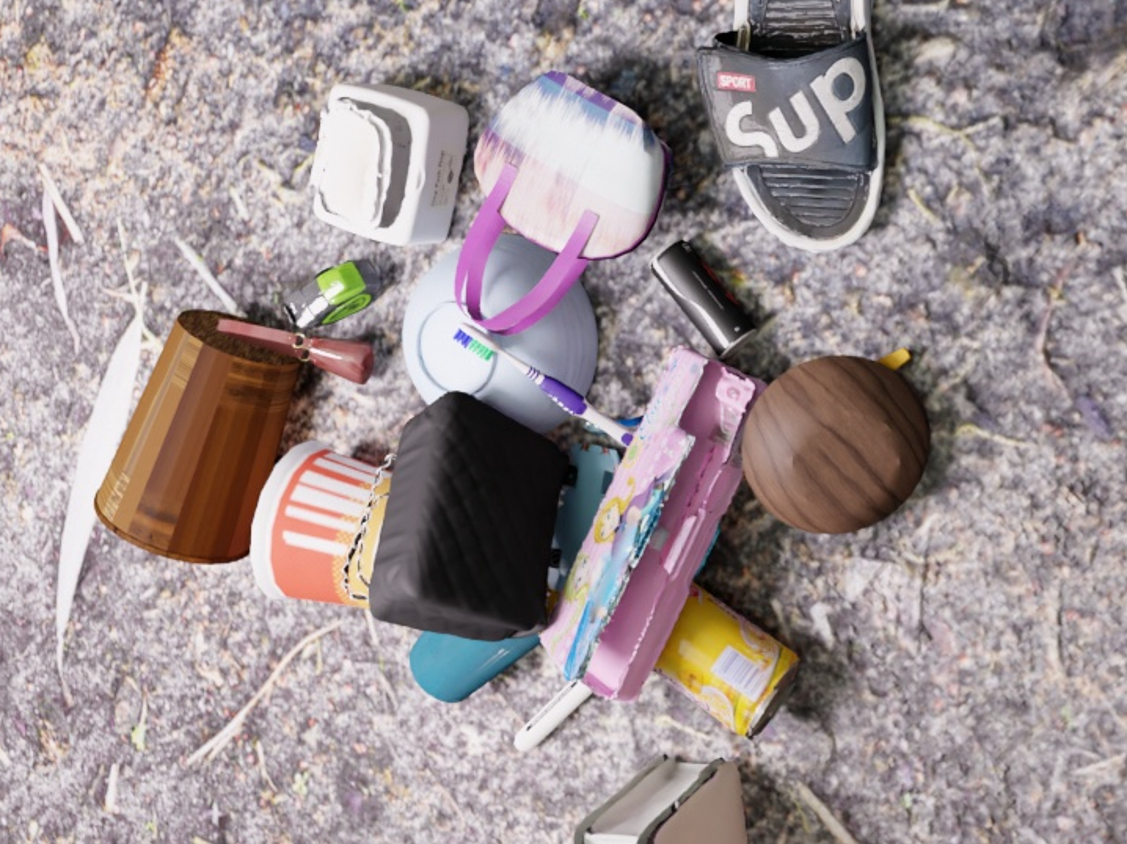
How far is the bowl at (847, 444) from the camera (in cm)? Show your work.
Endpoints: (740, 444), (930, 444)
Actual span ~ 11.8 cm
Apparent span = 930 - 740 = 190 px
Focal length ~ 1440 px
Distance from the camera = focal length * actual span / apparent span = 1440 * 11.8 / 190 = 89.4 cm
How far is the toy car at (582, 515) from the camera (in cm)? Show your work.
Endpoints: (586, 445), (560, 591)
Actual span ~ 10.6 cm
Apparent span = sqrt((586 - 560)**2 + (591 - 445)**2) = 148 px
Distance from the camera = focal length * actual span / apparent span = 1440 * 10.6 / 148 = 103.1 cm
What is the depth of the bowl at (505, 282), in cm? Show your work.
Endpoints: (511, 233), (511, 419)
Actual span ~ 13.2 cm
Apparent span = 419 - 233 = 186 px
Distance from the camera = focal length * actual span / apparent span = 1440 * 13.2 / 186 = 102.2 cm
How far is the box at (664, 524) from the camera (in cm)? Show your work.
Endpoints: (727, 367), (583, 682)
Actual span ~ 22.6 cm
Apparent span = sqrt((727 - 583)**2 + (682 - 367)**2) = 346 px
Distance from the camera = focal length * actual span / apparent span = 1440 * 22.6 / 346 = 94.1 cm
